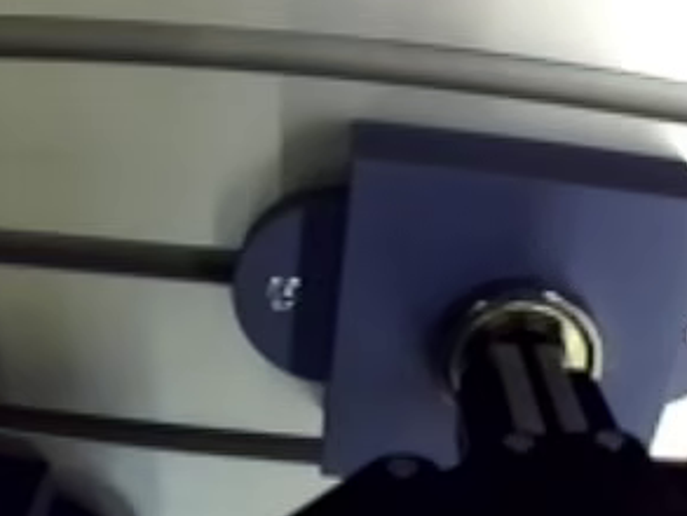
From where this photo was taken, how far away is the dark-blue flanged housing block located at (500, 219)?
17.0 cm.
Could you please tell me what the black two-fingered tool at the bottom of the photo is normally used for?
It is a gripper, normally used for grasping and moving objects.
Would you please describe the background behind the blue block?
Behind the block is a pale, off-white surface with several long, dark grey bars or strips running across it.
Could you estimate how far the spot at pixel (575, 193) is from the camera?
16.8 cm.
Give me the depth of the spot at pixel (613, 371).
18.5 cm.
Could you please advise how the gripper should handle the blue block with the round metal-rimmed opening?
Please keep the fingers lined up with the opening and move slowly, so that the rim isn't scraped or knocked.
